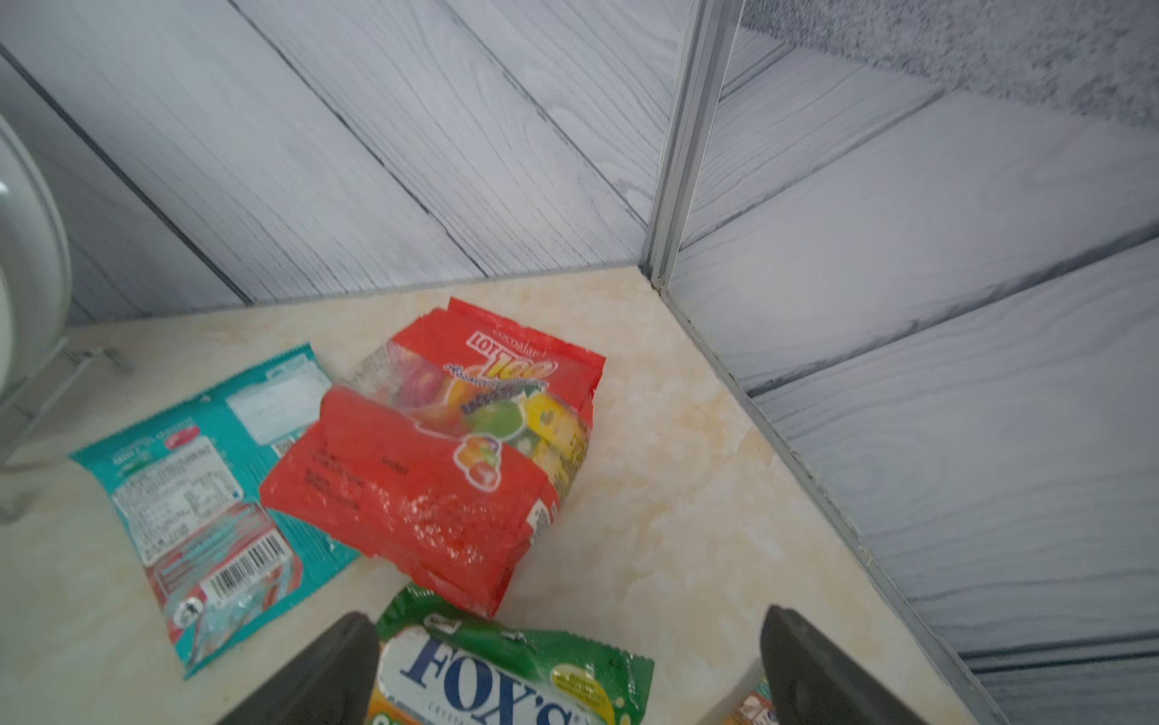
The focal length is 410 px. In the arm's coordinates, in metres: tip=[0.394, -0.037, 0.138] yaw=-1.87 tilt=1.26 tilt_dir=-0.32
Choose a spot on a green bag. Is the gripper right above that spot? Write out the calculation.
Green bag: at (465, 670)
Where the gripper would land: (554, 714)
Error right in the picture ≈ -0.041 m
Error up in the picture ≈ 0.014 m
Picture right, in the arm's axes = (cos(yaw), sin(yaw)) = (cos(-1.87), sin(-1.87)) = (-0.295, -0.956)
Picture up, in the arm's axes = (-sin(yaw), cos(yaw)) = (0.956, -0.295)
Move = error right × picture right + error up × picture up = -0.041 × (-0.295, -0.956) + 0.014 × (0.956, -0.295) = (0.025, 0.035) m
Goal = tip + move = (0.394, -0.037) + (0.025, 0.035) = (0.419, -0.002) m
Distance to move = √(0.025² + 0.035²) = 0.043 m
Lined up (within 0.02 m)? 0.043 ≥ 0.02, so no
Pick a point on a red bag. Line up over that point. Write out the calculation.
Red bag: at (432, 466)
Where the gripper would land: (554, 714)
Error right in the picture ≈ -0.063 m
Error up in the picture ≈ 0.080 m
Picture right, in the arm's axes = (cos(yaw), sin(yaw)) = (cos(-1.87), sin(-1.87)) = (-0.295, -0.956)
Picture up, in the arm's axes = (-sin(yaw), cos(yaw)) = (0.956, -0.295)
Move = error right × picture right + error up × picture up = -0.063 × (-0.295, -0.956) + 0.080 × (0.956, -0.295) = (0.095, 0.037) m
Goal = tip + move = (0.394, -0.037) + (0.095, 0.037) = (0.489, 0.000) m
Distance to move = √(0.095² + 0.037²) = 0.102 m
Already lined up (within 0.02 m)? 0.102 ≥ 0.02, so no
